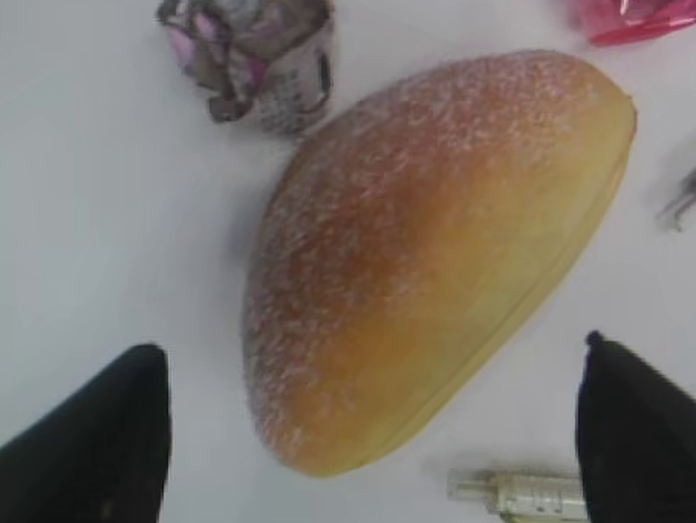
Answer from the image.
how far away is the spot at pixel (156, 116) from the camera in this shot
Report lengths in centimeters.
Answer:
It's roughly 20.6 cm from the lens.
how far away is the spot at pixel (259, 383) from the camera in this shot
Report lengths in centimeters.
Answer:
It's roughly 16.9 cm from the lens.
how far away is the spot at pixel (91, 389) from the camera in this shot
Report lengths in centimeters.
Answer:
It's roughly 10.4 cm from the lens.
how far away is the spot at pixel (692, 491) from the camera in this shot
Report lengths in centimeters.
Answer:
It's roughly 8.6 cm from the lens.
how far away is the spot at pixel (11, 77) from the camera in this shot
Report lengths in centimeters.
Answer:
It's roughly 20.5 cm from the lens.
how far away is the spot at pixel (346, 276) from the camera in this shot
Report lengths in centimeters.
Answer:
It's roughly 15.1 cm from the lens.
